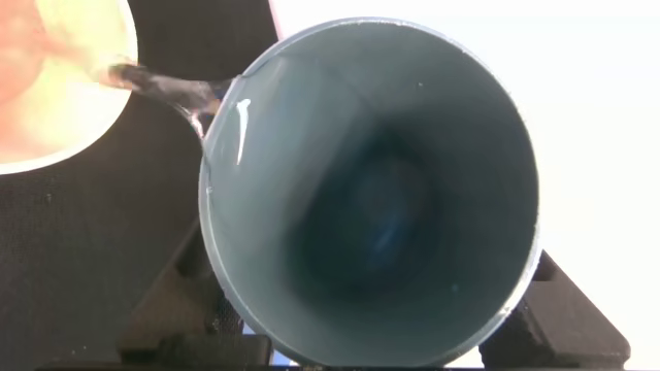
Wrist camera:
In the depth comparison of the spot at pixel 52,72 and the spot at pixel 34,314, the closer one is the spot at pixel 52,72.
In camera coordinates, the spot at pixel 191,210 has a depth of 300mm.
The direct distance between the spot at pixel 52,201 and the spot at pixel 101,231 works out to 39mm.
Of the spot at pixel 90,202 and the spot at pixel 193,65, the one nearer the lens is the spot at pixel 90,202.
